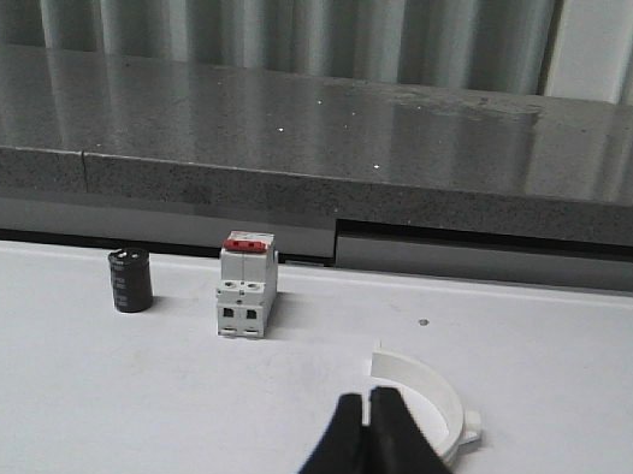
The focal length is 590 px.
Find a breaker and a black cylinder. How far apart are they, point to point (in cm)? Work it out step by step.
Breaker: pixel (247, 289), depth ≈ 45.2 cm
Black cylinder: pixel (129, 264), depth ≈ 46.4 cm
Gap in the image plane ≈ 9.6 cm
Depth gap = 46.4 - 45.2 = 1.2 cm
Straight-line distance = sqrt(gap in the image plane^2 + depth gap^2) = sqrt(9.6^2 + 1.2^2) = 9.7 cm
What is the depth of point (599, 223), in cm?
54.6
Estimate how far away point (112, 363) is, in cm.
42.7
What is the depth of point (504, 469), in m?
0.36
